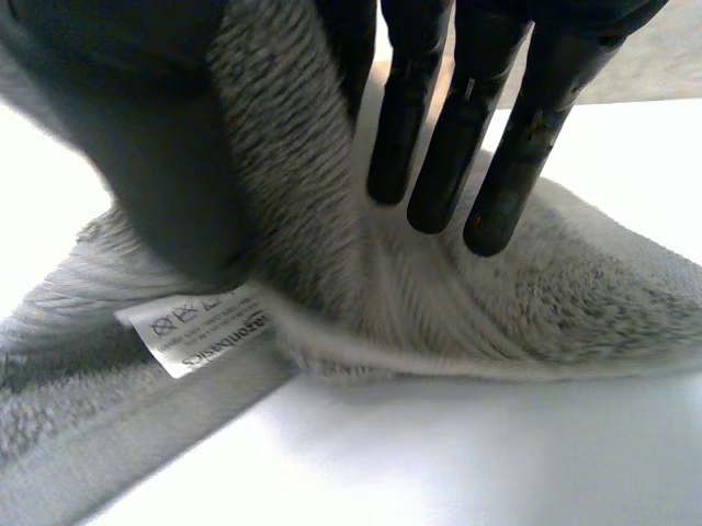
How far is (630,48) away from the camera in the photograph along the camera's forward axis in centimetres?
55.6

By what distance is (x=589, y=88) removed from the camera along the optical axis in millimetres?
609

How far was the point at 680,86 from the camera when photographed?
20.83 inches
